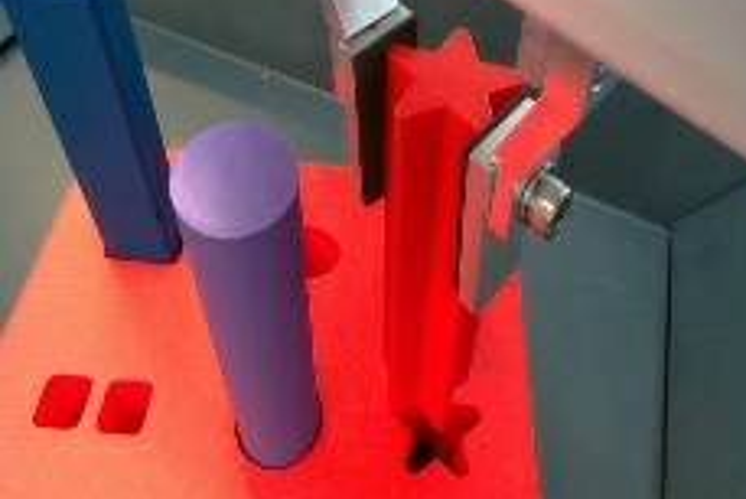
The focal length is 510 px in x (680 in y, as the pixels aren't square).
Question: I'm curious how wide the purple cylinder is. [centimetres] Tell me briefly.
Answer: 2.7cm wide.

